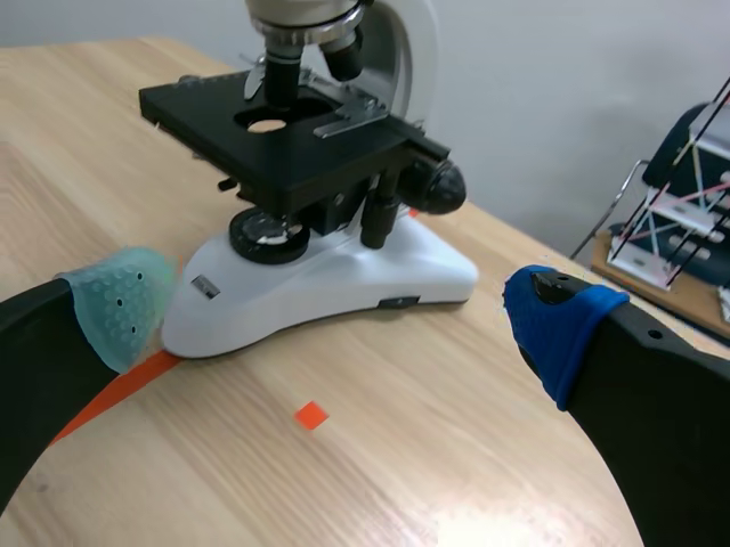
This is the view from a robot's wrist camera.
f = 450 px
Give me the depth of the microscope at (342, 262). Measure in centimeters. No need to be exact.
about 39 centimeters

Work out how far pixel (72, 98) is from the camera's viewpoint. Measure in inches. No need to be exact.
about 24 inches

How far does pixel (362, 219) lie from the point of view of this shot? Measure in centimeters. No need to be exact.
about 37 centimeters

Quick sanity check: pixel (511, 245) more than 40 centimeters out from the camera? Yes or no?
yes

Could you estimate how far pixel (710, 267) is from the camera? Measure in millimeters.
about 1157 millimeters

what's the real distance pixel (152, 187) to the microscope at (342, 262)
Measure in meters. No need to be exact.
about 0.27 meters

